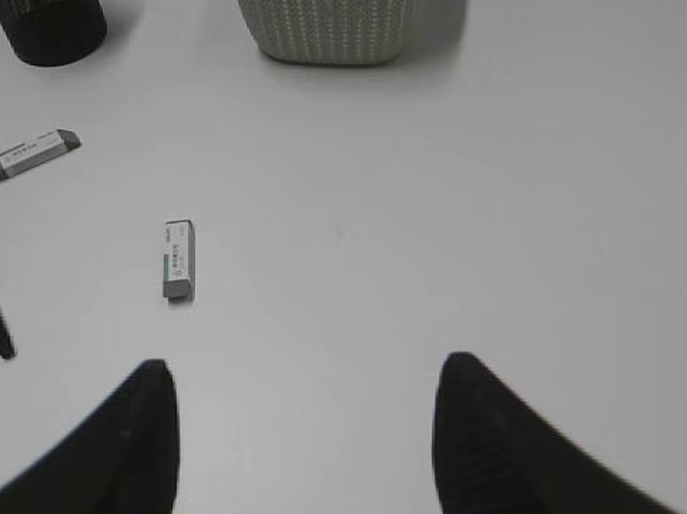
To bring the basket seen at (358, 24) over to the eraser seen at (180, 231), does the robot need to move it down or up in the image? Return JSON.
=> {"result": "down"}
In this image, would the eraser seen at (180, 231) be right or left of the basket seen at (358, 24)? Return JSON.
=> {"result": "left"}
Suppose the gripper extends 0.5 m forward. Do the fingertips end up short of the point level with the eraser seen at (180, 231)? Return JSON.
=> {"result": false}
